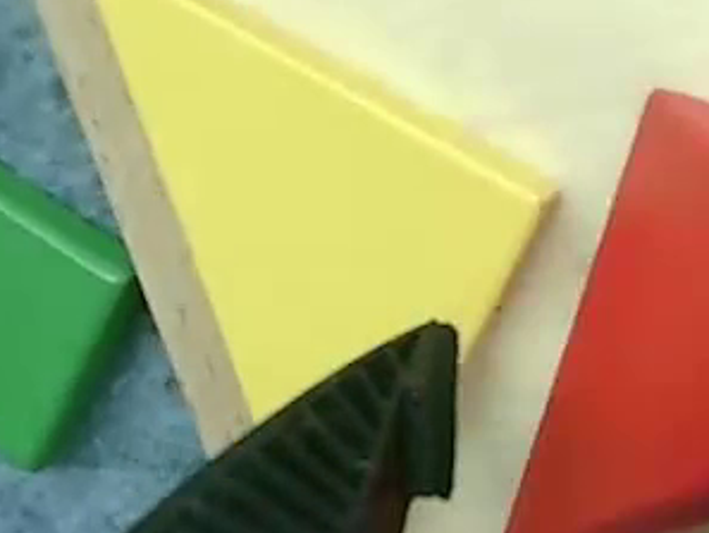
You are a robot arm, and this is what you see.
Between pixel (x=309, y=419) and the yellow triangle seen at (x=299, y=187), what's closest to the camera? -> Pixel (x=309, y=419), it seems.
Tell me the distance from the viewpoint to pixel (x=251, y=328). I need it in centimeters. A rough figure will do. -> Roughly 15 centimeters from the viewpoint.
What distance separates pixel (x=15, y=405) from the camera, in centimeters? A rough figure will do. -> Somewhere near 16 centimeters.
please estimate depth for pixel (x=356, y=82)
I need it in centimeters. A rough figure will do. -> Looks like 13 centimeters.
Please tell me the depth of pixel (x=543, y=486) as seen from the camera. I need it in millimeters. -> 127 millimeters or so.
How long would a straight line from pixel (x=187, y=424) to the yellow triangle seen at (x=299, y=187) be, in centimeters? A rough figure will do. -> Just about 5 centimeters.
